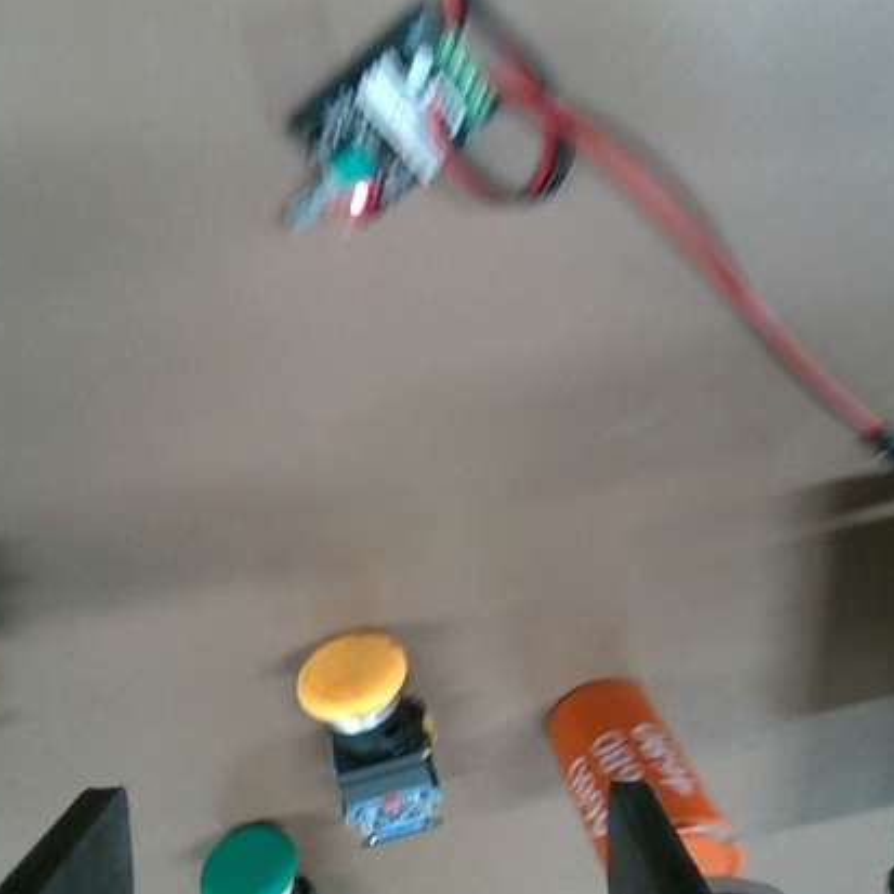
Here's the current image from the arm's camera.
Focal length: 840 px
From one end to the other, the small circuit board at (379, 130) is roughly 66 mm.
The estimated width of the small circuit board at (379, 130) is 36 mm.
Of the green button at (250, 869) and the small circuit board at (379, 130), the one farther from the camera is the green button.
The distance between the camera and the orange cylinder comes out to 312 mm.
